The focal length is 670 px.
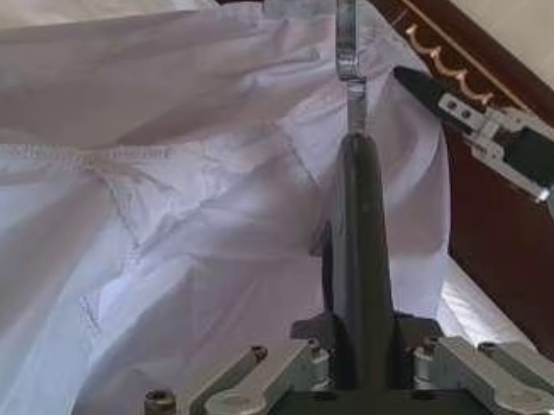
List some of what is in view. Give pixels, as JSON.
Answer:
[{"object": "shirt", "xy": [36, 256]}]

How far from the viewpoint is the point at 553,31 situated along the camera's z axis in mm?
1876

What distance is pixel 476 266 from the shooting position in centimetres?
184.3

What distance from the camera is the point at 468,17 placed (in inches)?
76.15

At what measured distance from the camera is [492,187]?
1.834 metres

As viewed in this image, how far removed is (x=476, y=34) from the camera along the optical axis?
191.8 centimetres

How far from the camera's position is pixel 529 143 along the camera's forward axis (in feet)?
1.203

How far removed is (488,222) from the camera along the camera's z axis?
1.841 m
